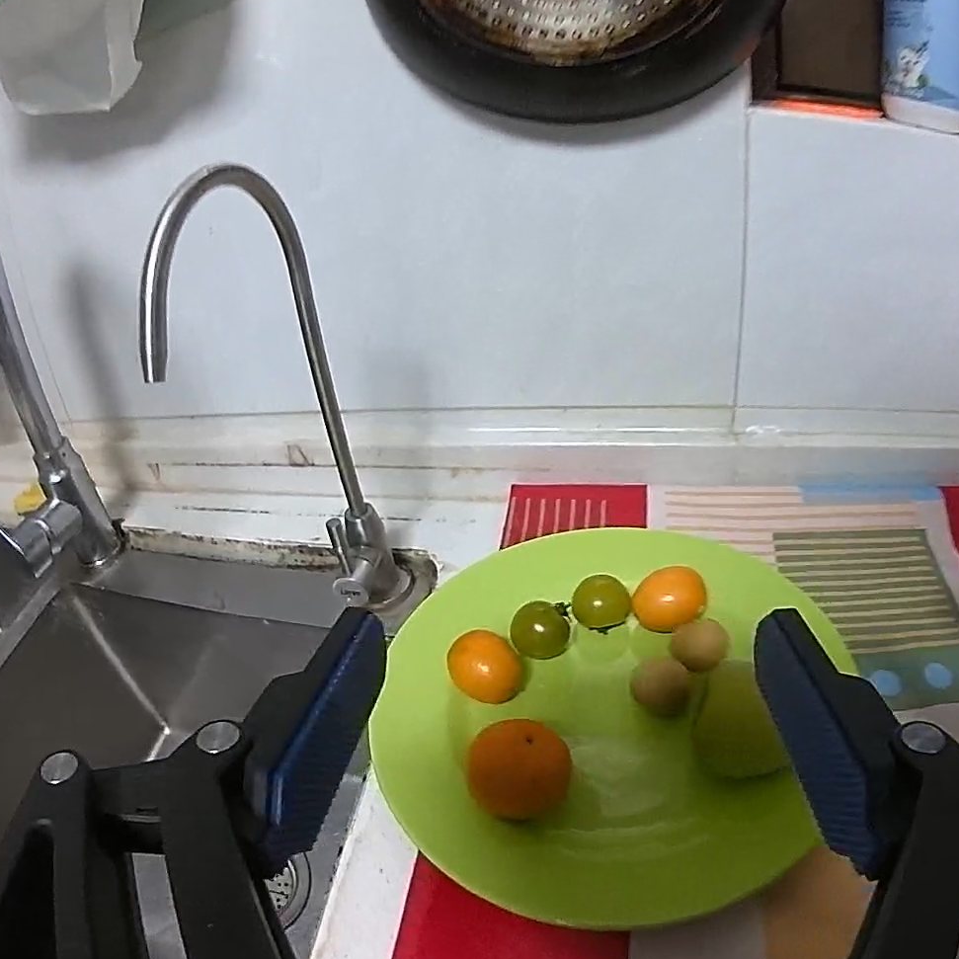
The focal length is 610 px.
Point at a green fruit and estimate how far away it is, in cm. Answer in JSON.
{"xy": [540, 631], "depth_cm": 27.9}
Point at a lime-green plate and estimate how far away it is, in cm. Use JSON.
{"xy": [651, 840], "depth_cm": 20.1}
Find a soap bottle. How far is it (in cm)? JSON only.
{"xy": [914, 42], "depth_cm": 25.2}
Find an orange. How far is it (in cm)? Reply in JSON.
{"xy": [519, 764], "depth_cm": 20.4}
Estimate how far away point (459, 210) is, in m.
0.328
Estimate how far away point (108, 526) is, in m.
0.388
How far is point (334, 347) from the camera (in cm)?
38.3
